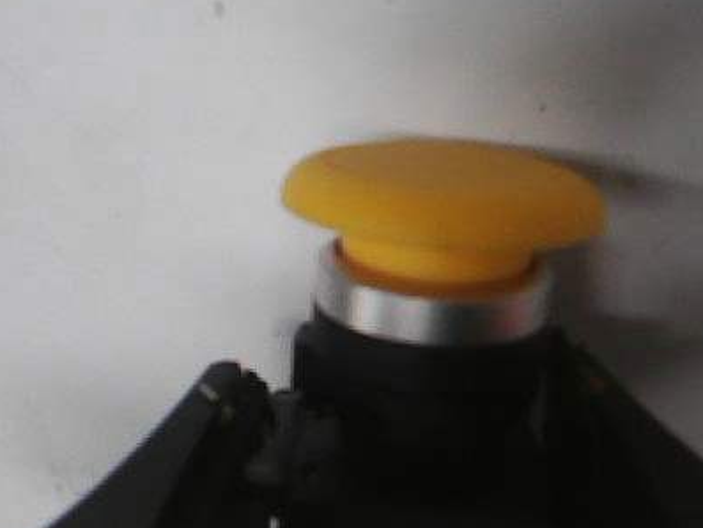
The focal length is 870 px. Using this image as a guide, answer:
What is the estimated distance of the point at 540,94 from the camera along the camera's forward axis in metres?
0.123

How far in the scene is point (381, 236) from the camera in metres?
0.095

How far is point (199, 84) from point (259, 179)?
0.018 meters

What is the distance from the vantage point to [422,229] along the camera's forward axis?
0.093 meters

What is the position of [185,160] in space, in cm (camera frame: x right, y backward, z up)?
(-2.6, -13.9, 1.7)

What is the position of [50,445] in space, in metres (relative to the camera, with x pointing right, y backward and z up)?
(-0.052, -0.159, -0.031)

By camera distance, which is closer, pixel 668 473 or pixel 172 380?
pixel 668 473

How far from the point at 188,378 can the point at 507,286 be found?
0.225 ft

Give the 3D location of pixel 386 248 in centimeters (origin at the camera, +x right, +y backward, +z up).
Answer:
(0.4, -9.9, 0.2)

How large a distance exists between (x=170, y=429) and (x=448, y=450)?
30 mm

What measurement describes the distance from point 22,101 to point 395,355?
84 millimetres

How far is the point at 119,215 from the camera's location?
0.144 metres

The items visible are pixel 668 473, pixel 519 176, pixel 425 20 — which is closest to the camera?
pixel 668 473

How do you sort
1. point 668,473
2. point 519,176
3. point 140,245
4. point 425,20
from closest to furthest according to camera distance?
1. point 668,473
2. point 519,176
3. point 425,20
4. point 140,245

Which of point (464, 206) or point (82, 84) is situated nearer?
point (464, 206)

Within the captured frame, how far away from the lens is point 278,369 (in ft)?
0.469

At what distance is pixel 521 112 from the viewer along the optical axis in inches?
4.88

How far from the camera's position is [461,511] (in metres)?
0.096

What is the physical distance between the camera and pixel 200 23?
0.436 ft

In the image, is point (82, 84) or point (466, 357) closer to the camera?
point (466, 357)

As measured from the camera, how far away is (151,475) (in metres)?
0.085
